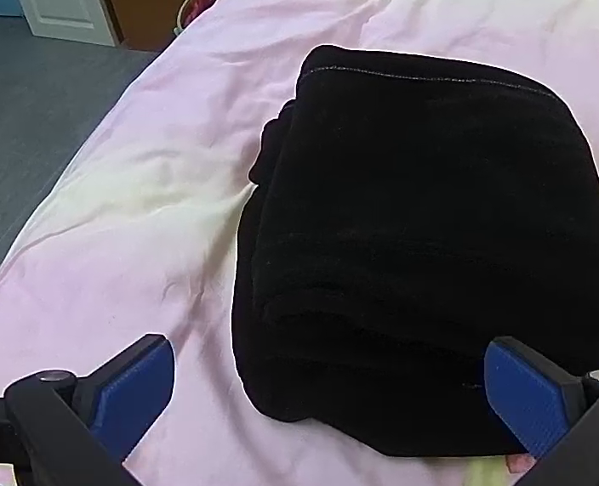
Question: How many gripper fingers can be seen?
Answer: Two

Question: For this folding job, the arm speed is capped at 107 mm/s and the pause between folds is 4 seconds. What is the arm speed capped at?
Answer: 107 mm/s

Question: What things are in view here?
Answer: There is a folded black cloth on a pale pink and yellow sheet, parts of a gripper, and some grey floor.

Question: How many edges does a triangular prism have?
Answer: A triangular prism has nine edges.

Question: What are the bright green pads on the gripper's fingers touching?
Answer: The pads are blue, not green.

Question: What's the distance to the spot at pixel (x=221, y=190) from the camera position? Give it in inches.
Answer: 21.1 inches

